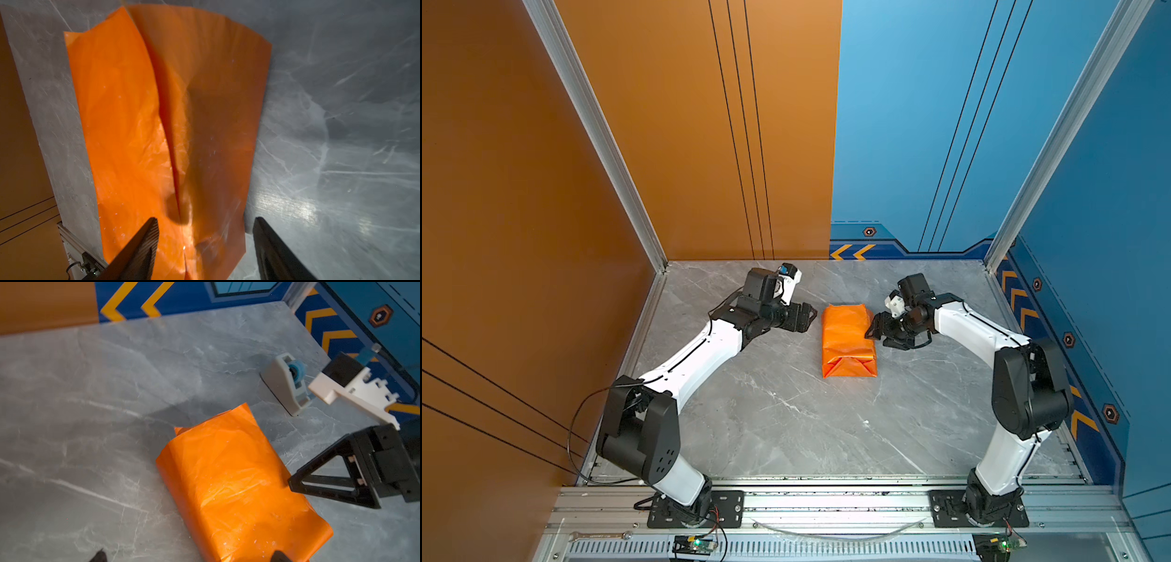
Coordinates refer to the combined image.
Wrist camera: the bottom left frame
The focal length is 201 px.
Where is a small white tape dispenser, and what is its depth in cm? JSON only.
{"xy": [288, 381], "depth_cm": 40.2}
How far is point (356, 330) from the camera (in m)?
0.54
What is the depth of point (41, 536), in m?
0.23
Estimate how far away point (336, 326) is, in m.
0.58
